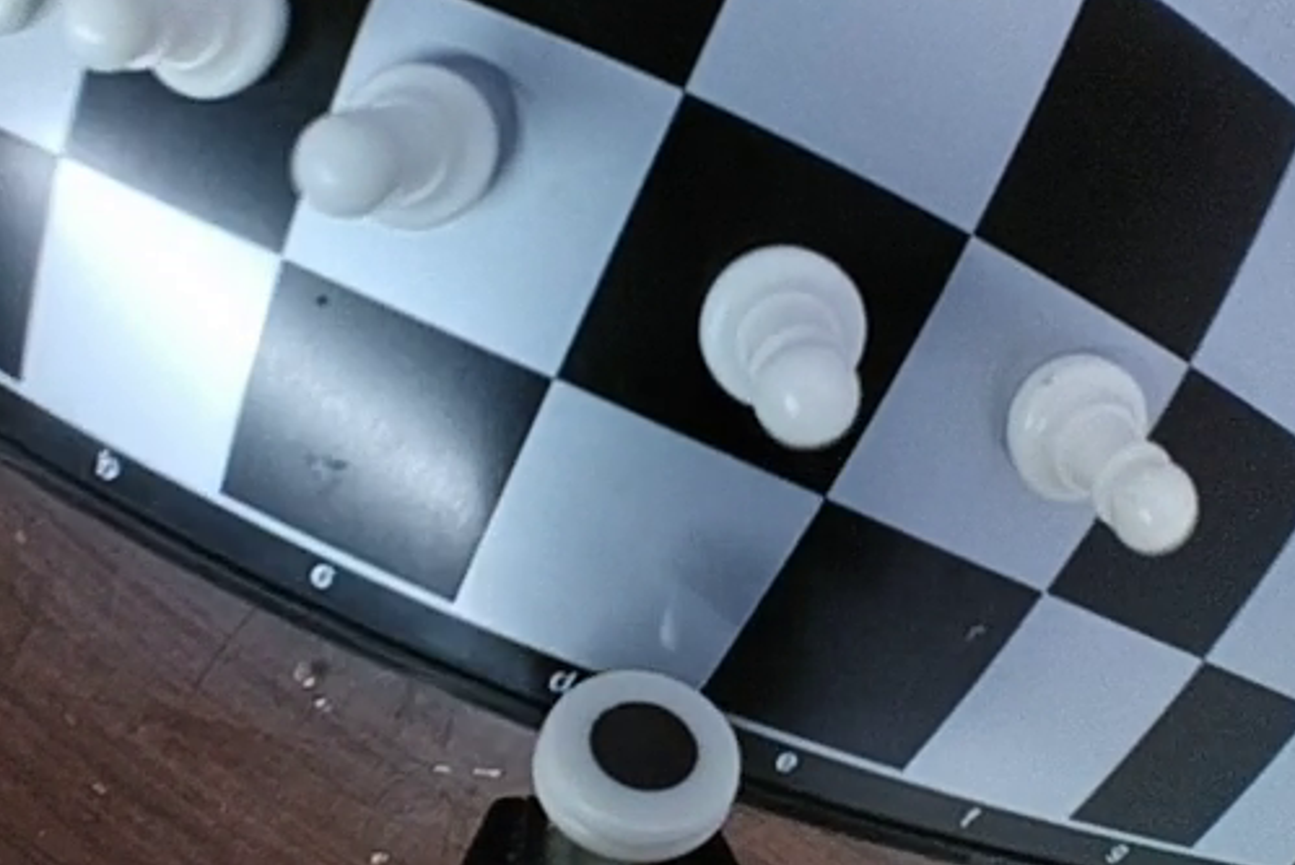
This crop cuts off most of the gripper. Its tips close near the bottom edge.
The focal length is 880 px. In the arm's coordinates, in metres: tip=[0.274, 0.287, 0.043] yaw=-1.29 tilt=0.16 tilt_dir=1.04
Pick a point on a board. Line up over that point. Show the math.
Board: pixel (1023, 37)
Spot straight below the gripper: (598, 841)
Offset right in the picture ≈ 0.042 m
Offset up in the picture ≈ 0.087 m
Picture right, in the arm's axes = (cos(yaw), sin(yaw)) = (cos(-1.29), sin(-1.29)) = (0.277, -0.961)
Picture up, in the arm's axes = (-sin(yaw), cos(yaw)) = (0.961, 0.277)
Move = offset right · picture right + offset up · picture up = 0.042 · (0.277, -0.961) + 0.087 · (0.961, 0.277) = (0.095, -0.016) m
Goal = tip + move = (0.274, 0.287) + (0.095, -0.016) = (0.369, 0.271) m
Distance to move = √(0.095² + (-0.016)²) = 0.096 m
Lined up already (within 0.02 m)? 0.096 ≥ 0.02, so no
